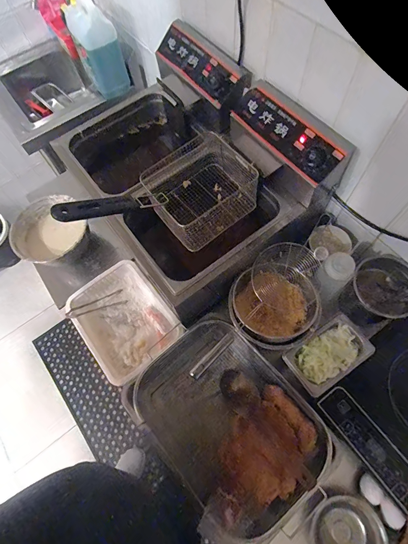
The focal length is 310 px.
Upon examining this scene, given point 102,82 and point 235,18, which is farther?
point 102,82

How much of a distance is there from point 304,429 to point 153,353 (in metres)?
0.357

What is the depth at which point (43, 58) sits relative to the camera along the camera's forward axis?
1268 millimetres

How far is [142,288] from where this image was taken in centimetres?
79.3

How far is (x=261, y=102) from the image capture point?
66.2cm

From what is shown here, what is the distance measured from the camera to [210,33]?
0.697m

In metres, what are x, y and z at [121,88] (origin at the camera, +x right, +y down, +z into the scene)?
(-0.300, -0.670, 1.117)

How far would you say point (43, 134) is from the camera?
43.29 inches

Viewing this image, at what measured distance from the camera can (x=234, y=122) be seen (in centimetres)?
70.7

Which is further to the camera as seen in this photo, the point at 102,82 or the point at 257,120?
the point at 102,82

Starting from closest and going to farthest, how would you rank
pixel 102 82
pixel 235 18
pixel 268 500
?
pixel 268 500
pixel 235 18
pixel 102 82

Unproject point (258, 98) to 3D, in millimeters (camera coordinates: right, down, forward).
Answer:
(119, -377, 666)

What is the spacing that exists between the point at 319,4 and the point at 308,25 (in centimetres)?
4.2

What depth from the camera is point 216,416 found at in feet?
2.192

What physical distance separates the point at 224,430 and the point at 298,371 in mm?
202

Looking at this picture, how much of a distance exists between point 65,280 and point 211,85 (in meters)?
0.649

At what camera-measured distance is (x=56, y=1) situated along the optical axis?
45.27 inches

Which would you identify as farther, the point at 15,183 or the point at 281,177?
the point at 15,183

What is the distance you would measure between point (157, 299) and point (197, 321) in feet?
0.463

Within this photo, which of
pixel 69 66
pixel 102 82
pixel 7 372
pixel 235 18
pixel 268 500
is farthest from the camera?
pixel 7 372

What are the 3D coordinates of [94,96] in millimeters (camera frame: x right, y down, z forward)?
(-421, -672, 1172)

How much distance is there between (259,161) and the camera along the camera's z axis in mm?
653

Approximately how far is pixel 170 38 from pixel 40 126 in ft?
1.980
